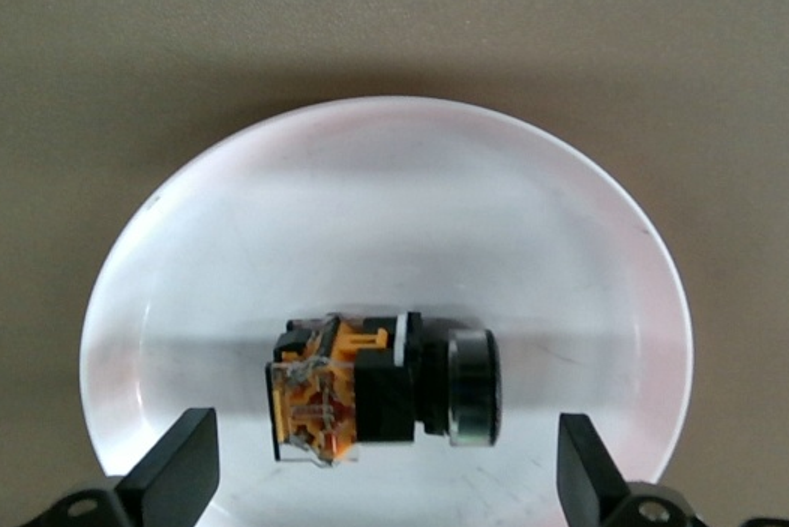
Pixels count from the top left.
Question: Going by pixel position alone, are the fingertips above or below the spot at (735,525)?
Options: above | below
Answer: above

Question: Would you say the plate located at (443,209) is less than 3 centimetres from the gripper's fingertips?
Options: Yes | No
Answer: No

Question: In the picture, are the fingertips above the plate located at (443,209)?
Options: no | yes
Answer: no

